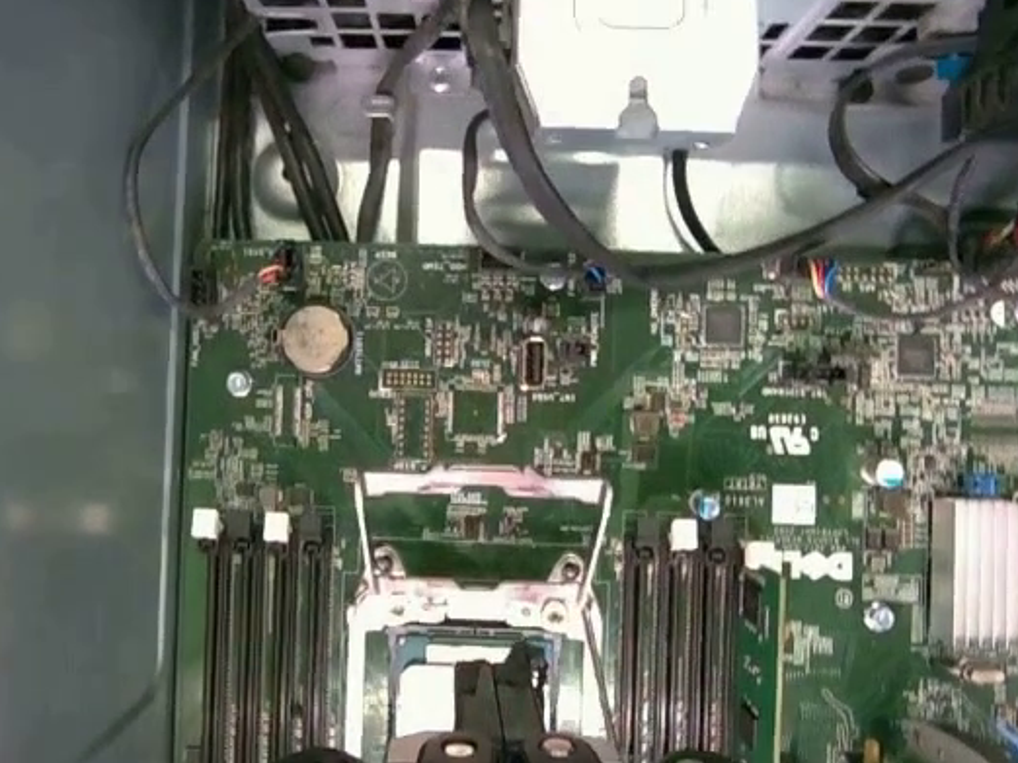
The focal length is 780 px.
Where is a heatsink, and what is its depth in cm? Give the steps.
Location: (1003, 574)
Opposite edges: (1002, 500), (1002, 648)
Size in the image = 648 − 500 = 148 px
Real size ≈ 4.2 cm
Distance from the camera = focal length × real size / size in the image = 780 × 4.2 / 148 = 22.1 cm
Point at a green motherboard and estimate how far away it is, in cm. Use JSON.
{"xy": [712, 488], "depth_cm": 23.3}
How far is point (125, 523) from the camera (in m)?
0.204
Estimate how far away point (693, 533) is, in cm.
21.5
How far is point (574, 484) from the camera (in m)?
0.233
